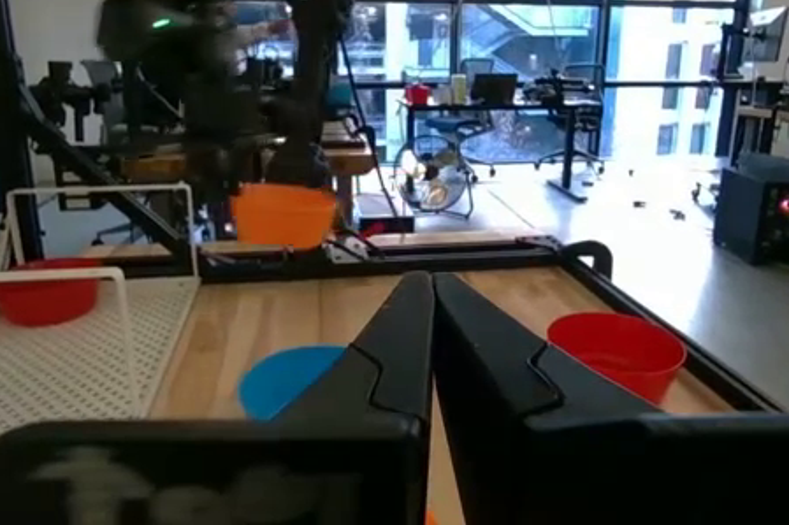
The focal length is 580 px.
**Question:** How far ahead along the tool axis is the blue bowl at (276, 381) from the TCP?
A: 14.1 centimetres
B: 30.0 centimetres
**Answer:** B

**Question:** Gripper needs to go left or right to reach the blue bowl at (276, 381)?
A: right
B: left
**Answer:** B

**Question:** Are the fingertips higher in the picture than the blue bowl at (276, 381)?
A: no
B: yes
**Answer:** B

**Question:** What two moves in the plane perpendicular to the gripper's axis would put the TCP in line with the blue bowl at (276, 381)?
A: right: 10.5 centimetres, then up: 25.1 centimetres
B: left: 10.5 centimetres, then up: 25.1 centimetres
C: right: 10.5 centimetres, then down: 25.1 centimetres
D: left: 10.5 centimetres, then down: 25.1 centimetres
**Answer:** D

